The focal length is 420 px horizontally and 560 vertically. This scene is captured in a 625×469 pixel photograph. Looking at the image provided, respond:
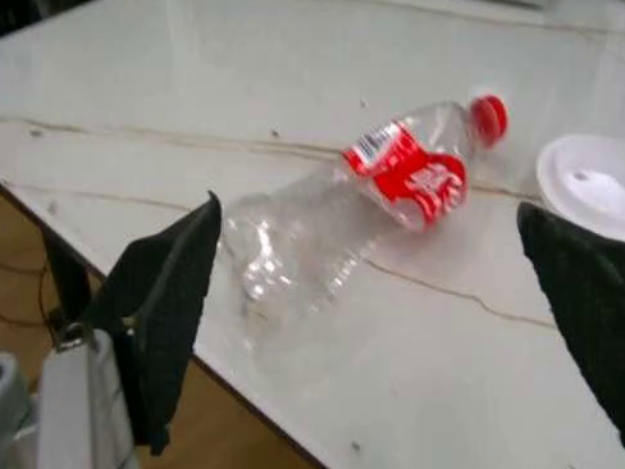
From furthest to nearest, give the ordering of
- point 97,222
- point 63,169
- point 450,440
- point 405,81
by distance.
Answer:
1. point 405,81
2. point 63,169
3. point 97,222
4. point 450,440

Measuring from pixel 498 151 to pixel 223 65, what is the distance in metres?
0.299

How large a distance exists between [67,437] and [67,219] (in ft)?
0.963

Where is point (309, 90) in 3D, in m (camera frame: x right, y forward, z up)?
(-0.002, 0.417, 0.109)

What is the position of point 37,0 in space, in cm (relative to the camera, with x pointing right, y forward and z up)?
(-127.3, 193.0, 81.4)

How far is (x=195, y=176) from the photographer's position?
339 millimetres

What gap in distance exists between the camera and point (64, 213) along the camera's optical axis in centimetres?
32.2

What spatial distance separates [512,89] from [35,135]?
45.9cm

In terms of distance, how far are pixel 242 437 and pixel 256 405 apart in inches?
34.44

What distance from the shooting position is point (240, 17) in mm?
559

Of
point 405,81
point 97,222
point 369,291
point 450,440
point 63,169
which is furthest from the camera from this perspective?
point 405,81

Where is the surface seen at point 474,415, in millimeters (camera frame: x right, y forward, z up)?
(79, 203, -66)

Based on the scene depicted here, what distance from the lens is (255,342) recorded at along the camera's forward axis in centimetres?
23.8

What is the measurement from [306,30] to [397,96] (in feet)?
0.573

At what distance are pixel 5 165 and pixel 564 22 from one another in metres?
0.594

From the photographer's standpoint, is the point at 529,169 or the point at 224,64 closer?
the point at 529,169

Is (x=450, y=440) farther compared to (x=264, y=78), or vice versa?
(x=264, y=78)

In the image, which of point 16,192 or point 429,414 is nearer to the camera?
point 429,414

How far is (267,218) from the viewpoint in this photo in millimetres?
295

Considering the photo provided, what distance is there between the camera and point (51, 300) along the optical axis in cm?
132.6

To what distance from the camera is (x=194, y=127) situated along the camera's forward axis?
0.386 meters

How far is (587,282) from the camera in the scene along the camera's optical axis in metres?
0.095

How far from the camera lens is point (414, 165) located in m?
0.281
